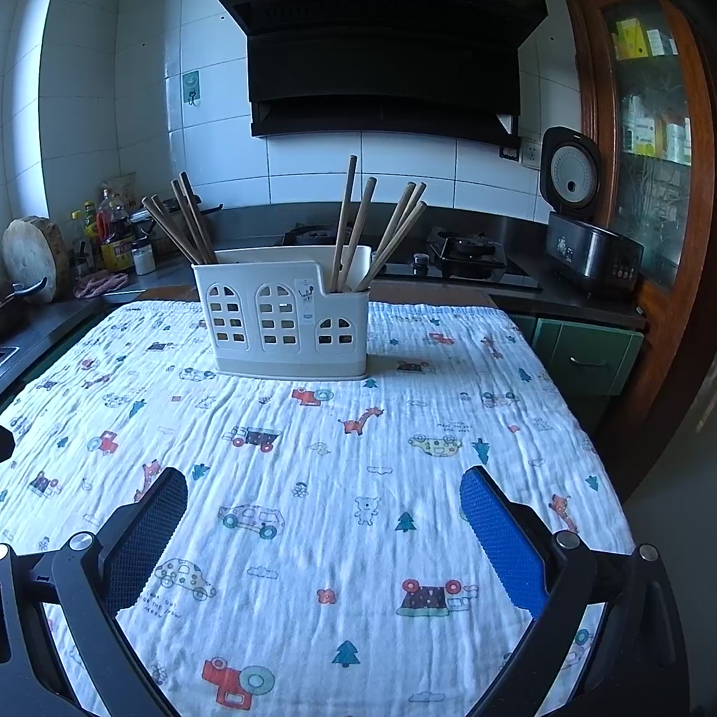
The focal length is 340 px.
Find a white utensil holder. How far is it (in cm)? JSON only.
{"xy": [274, 322], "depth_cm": 35.9}
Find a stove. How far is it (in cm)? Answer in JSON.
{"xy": [452, 257], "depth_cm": 83.7}
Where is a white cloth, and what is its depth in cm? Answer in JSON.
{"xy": [372, 576], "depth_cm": 20.2}
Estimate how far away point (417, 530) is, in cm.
22.9
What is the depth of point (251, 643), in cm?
16.2
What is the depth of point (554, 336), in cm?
66.4
